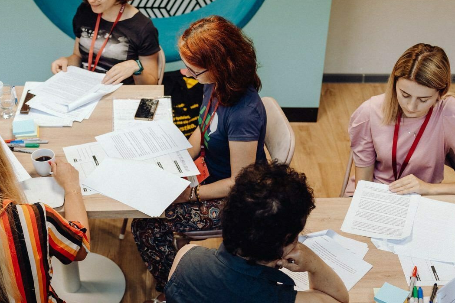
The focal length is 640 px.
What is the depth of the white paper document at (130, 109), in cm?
277.1
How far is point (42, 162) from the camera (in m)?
2.328
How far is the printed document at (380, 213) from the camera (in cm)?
223.4
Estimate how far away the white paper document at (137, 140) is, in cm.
255.9
